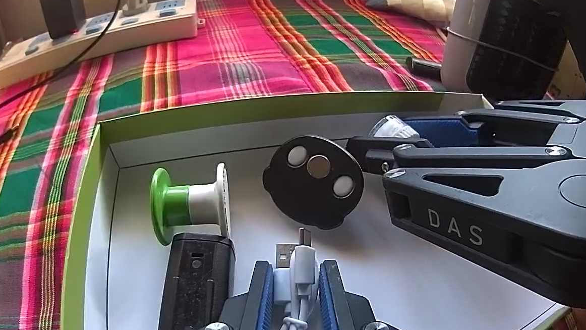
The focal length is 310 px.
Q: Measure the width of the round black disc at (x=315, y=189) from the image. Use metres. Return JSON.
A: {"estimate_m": 0.046}
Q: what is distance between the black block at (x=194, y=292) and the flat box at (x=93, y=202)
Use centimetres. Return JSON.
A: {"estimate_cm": 6.5}
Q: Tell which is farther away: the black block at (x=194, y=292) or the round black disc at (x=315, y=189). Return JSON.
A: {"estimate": "round black disc"}
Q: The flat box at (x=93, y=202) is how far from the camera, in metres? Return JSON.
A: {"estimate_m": 0.118}
